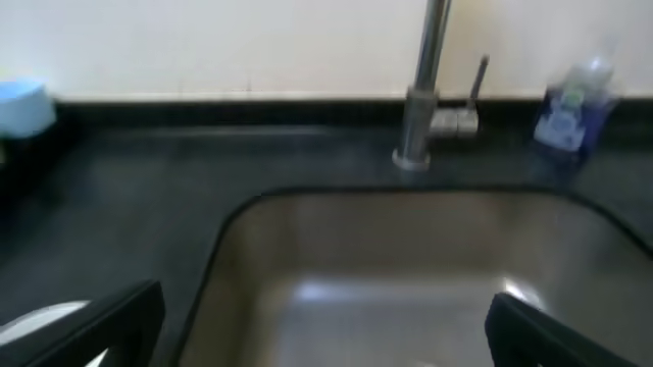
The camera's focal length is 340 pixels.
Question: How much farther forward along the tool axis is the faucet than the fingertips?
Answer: Something like 13 inches.

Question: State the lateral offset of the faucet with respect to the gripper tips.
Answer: It comes to 5 inches to the right.

